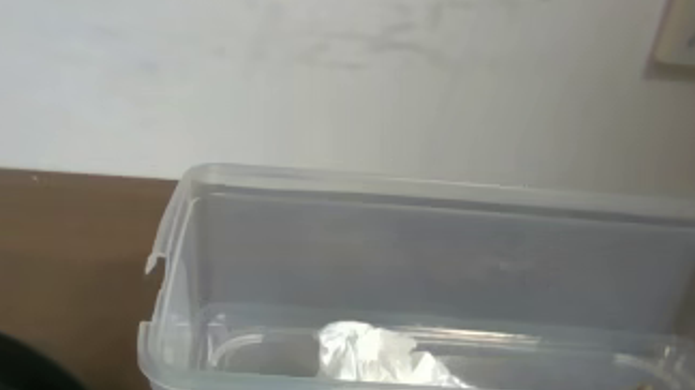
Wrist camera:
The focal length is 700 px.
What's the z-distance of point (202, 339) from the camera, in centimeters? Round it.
around 39cm
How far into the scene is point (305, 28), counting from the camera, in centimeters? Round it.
around 58cm
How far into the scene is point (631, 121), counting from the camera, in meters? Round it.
around 0.64m
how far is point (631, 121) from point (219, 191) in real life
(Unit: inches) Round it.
around 17in
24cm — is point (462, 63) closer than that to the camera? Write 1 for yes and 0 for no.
0
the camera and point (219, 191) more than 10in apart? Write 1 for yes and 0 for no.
1
